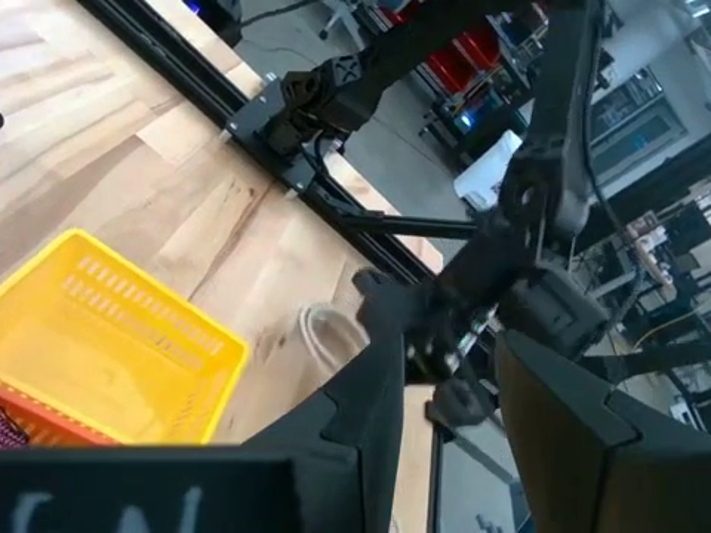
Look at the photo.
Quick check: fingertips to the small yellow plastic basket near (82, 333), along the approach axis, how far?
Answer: 21.4 cm.
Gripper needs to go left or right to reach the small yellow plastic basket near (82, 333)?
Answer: Left.
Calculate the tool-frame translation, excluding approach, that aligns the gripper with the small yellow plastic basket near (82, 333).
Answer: Left: 25.1 cm / down: 10.7 cm.
